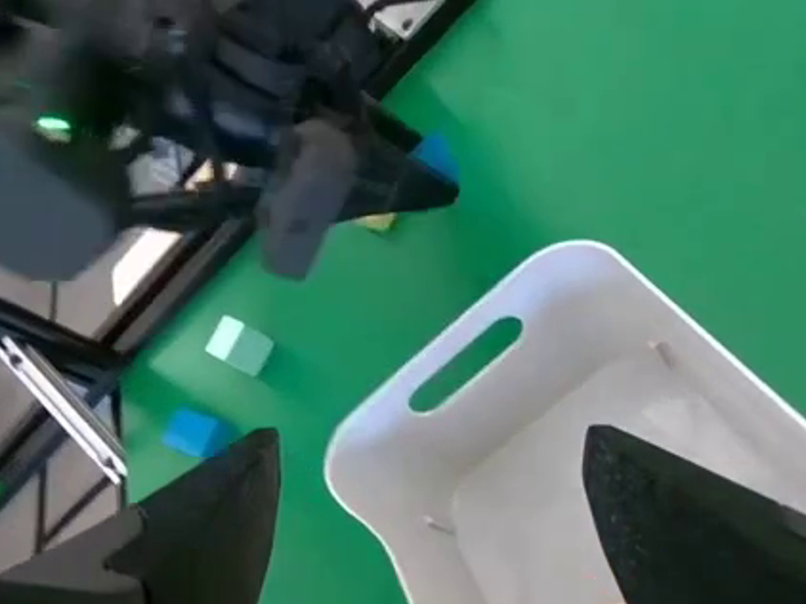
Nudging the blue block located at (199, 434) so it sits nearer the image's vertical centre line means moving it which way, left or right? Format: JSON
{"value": "right"}

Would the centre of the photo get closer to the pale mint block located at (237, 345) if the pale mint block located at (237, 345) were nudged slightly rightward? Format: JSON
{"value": "yes"}

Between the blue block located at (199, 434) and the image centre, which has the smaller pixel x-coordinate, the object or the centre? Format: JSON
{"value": "the object"}

